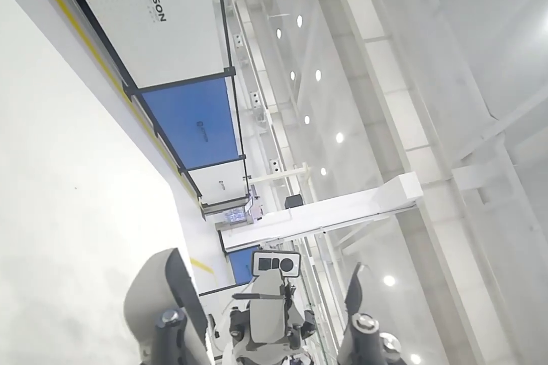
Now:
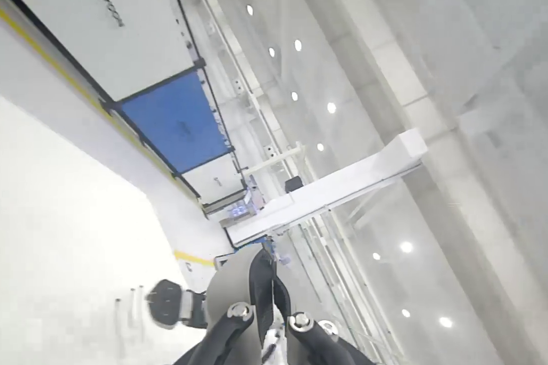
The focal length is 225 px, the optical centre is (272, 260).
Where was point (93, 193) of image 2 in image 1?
[137, 179]
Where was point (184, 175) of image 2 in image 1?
[191, 172]
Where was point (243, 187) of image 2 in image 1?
[245, 195]
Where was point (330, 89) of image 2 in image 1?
[340, 120]
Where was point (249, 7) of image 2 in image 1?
[278, 31]
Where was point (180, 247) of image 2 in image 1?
hidden
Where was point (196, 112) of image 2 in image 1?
[216, 115]
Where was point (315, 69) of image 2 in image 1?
[331, 100]
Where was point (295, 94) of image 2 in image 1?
[308, 118]
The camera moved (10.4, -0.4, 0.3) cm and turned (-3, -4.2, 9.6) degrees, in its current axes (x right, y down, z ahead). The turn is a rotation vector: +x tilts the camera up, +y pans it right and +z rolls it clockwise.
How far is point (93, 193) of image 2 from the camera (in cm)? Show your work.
Match in image 1: (137, 179)
Lens distortion: small
Corrected for the turn = (137, 179) rotated by (3, 4.2, -9.6) degrees = (144, 191)
Parallax in x = 144 - 93 = 51 px
Pixels from centre = 144 - 272 = -128 px
Depth = (focal length * move right - pixels from centre * move ahead) / parallax = (225 * 10.4 - (-128) * 0.3) / 51 = (2340 - (-38.4)) / 51 = 2378.4 / 51 = 46.6 cm
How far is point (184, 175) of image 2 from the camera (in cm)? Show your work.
Match in image 1: (191, 172)
Lens distortion: small
Corrected for the turn = (191, 172) rotated by (3, 4.2, -9.6) degrees = (193, 174)
Parallax in x = 193 - 184 = 9 px, too small to triangulate
Estimated depth ≈ 309.8 cm
